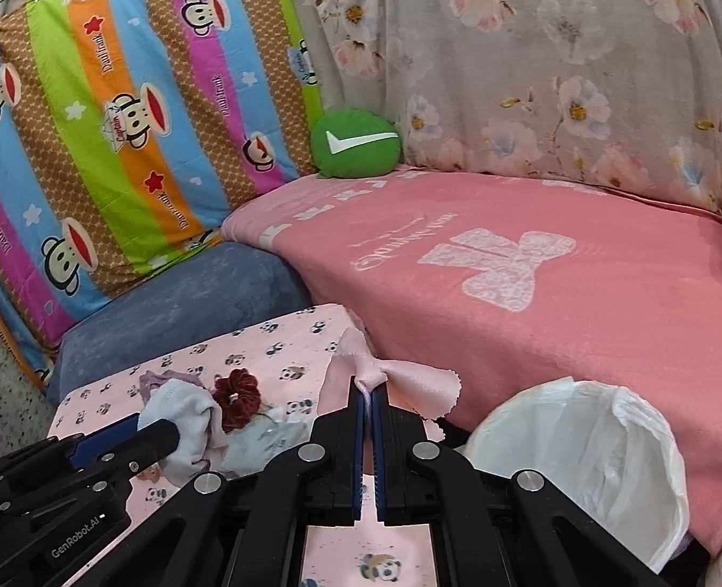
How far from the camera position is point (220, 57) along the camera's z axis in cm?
82.0

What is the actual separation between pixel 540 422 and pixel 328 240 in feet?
1.78

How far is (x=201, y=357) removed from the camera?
51.7 cm

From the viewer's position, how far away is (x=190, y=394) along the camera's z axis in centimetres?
16.3

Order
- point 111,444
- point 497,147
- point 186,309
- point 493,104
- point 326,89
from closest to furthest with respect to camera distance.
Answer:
1. point 111,444
2. point 186,309
3. point 493,104
4. point 497,147
5. point 326,89

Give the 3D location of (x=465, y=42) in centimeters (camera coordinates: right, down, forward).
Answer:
(30.2, -75.0, 74.2)

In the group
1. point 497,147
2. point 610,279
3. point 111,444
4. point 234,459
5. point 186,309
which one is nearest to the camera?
point 111,444

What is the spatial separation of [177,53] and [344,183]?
2.440 feet

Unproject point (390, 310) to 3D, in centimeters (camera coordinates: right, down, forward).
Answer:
(4.8, 2.8, 54.1)

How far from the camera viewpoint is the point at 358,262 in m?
0.60

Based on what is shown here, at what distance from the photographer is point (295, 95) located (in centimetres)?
108.0

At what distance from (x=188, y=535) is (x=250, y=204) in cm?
117.0

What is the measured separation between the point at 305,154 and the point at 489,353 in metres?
1.09

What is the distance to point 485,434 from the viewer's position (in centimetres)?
29.3

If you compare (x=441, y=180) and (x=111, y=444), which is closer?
(x=111, y=444)

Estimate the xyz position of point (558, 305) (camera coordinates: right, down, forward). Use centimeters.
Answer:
(26.8, 1.4, 39.5)

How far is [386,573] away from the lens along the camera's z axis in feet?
0.67

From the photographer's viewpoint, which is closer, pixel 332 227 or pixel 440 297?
pixel 440 297

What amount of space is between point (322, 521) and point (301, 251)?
708 mm

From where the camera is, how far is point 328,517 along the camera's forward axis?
6.5cm

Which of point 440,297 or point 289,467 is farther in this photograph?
point 440,297

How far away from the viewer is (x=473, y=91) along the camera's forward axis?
0.84 m

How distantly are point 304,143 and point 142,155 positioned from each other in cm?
62.5
